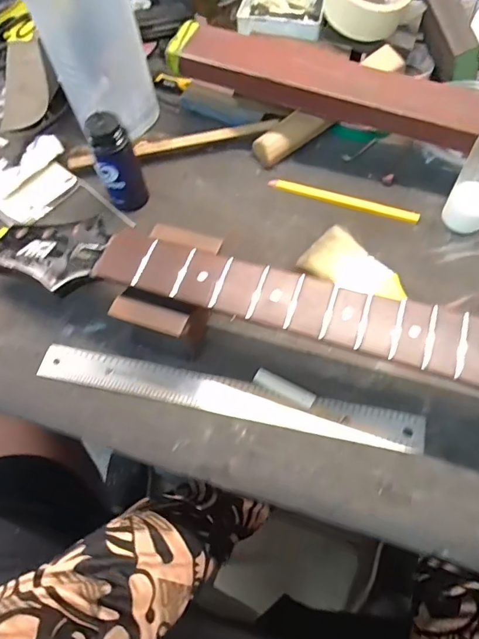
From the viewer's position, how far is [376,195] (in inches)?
18.32

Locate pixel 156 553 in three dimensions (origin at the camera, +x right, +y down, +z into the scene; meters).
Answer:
(-0.068, 0.190, 0.367)

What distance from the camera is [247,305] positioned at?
1.103 feet

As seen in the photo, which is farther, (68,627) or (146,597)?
(146,597)

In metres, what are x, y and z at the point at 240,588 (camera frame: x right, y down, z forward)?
(0.003, 0.539, 0.902)

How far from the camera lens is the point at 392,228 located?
437mm

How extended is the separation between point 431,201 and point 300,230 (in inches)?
5.39

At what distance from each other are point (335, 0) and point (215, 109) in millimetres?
173

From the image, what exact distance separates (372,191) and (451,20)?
0.184m

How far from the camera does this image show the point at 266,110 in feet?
1.699

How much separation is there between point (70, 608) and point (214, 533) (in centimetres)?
13.9

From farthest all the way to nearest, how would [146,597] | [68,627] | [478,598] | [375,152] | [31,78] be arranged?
[31,78], [375,152], [478,598], [146,597], [68,627]

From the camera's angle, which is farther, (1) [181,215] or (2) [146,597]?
(1) [181,215]

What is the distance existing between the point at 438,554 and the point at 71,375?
323 mm

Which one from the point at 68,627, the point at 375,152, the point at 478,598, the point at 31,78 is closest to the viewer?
the point at 68,627

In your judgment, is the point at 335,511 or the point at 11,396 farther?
the point at 11,396

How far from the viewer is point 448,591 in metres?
0.400

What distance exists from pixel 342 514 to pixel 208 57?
43.1 cm

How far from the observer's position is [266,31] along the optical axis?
536 mm

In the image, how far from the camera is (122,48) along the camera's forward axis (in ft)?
1.518

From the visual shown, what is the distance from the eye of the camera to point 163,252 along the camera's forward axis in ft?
1.198

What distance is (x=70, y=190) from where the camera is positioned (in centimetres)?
49.5

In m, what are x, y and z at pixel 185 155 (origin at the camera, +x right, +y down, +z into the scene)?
(-0.061, -0.185, 0.508)
